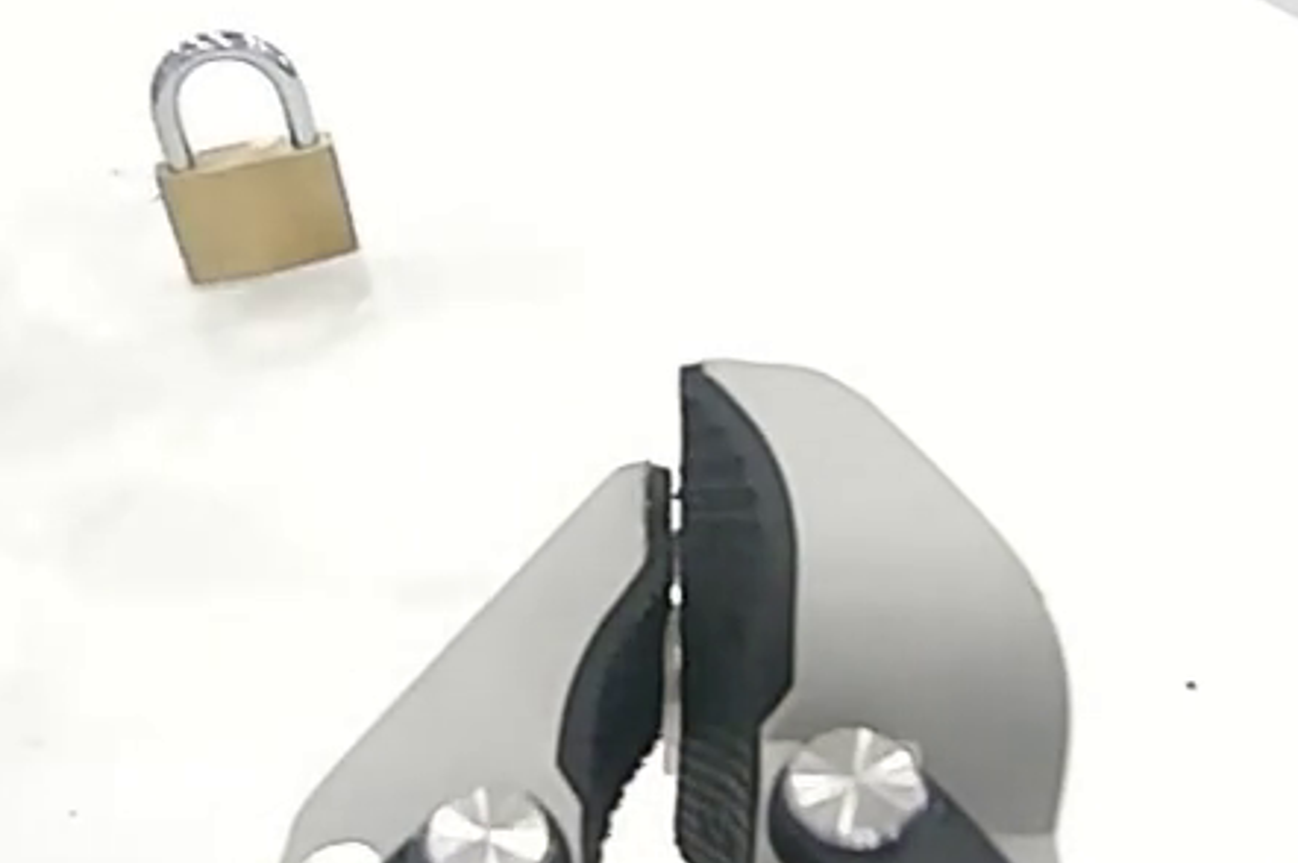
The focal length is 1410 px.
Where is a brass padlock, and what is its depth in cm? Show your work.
Location: (251, 209)
Endpoints: (161, 173), (318, 134)
Size in pixels = √((318 − 161)² + (173 − 134)²) = 162 px
True size ≈ 4.0 cm
Depth = focal length × true size ÷ size in pixels = 1410 × 4.0 ÷ 162 = 34.8 cm
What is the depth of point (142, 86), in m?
0.451
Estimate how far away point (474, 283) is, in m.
0.355
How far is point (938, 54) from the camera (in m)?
0.429
